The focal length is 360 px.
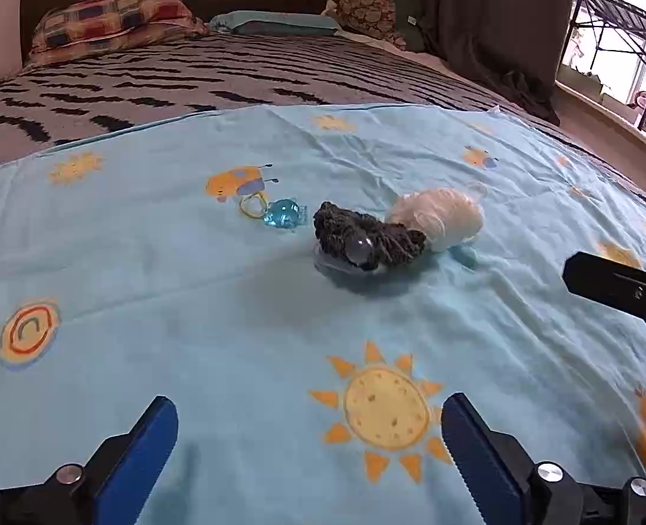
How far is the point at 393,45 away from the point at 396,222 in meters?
1.504

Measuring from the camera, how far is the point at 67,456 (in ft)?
0.343

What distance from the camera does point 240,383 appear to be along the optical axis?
148 mm

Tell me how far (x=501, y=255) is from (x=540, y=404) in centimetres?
12.0

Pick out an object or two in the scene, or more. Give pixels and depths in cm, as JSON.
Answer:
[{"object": "light blue sheet", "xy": [217, 334], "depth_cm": 16.7}, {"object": "white crumpled wad", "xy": [436, 215], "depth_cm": 20.9}, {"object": "dark crumpled wad", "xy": [362, 228], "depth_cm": 20.2}]

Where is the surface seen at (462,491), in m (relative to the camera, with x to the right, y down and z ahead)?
(0.058, 0.091, 0.118)

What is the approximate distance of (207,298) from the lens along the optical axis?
0.184 meters

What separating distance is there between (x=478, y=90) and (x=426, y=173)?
82.8cm

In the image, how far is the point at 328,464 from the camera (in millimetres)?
125

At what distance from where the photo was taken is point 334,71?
69.9 cm

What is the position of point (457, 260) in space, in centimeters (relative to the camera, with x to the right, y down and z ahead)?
(9.1, -0.3, 23.5)

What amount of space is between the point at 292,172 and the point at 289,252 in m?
0.105

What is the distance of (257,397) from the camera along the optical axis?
0.144 meters

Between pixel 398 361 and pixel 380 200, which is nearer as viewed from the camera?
pixel 398 361

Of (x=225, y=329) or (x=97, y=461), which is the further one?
(x=225, y=329)

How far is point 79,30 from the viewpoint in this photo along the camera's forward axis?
0.871 m

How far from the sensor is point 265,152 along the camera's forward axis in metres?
0.326

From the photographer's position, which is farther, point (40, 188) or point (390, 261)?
point (40, 188)
